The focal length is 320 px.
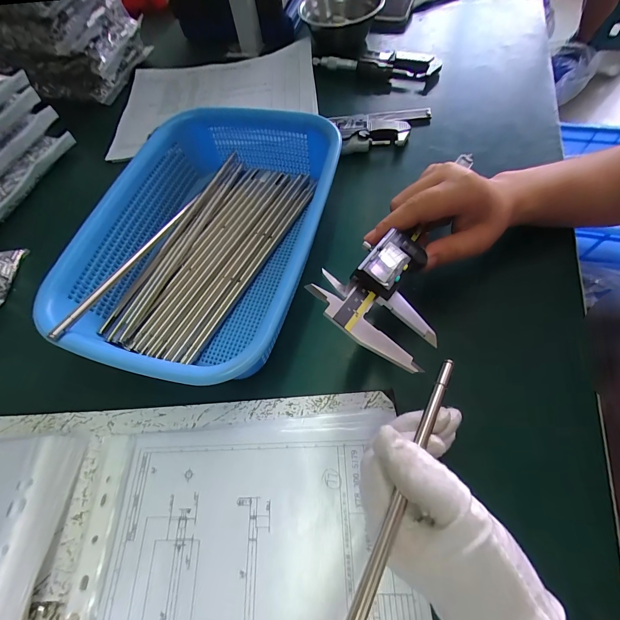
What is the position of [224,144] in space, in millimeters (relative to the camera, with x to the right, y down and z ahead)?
(-100, -192, 371)

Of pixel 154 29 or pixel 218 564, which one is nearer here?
pixel 218 564

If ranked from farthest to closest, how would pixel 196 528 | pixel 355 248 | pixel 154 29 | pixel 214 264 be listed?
pixel 154 29
pixel 355 248
pixel 214 264
pixel 196 528

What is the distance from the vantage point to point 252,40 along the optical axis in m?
0.48

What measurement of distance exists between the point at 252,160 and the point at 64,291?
9.51 inches

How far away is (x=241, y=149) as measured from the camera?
373 mm

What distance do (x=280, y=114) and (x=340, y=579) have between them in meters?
0.40

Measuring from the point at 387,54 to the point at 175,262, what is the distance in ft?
1.32

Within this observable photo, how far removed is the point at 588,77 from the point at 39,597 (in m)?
2.06

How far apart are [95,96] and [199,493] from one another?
1.835ft

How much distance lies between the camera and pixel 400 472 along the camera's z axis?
16.2 cm

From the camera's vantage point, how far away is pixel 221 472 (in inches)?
9.61

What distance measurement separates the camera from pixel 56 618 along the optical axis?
0.22m

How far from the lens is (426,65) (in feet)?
1.38

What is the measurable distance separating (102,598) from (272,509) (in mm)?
124

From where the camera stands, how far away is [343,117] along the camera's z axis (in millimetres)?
404

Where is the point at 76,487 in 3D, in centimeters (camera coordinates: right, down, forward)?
(-18.8, 14.2, 25.6)

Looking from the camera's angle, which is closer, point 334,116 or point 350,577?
point 350,577

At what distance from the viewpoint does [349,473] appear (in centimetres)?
23.2

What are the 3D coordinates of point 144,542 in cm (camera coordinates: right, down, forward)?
(-11.8, 16.6, 22.8)

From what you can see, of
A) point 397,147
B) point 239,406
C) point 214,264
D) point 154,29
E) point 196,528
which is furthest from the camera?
point 154,29

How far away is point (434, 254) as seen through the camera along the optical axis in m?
0.23

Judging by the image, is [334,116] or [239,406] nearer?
[239,406]
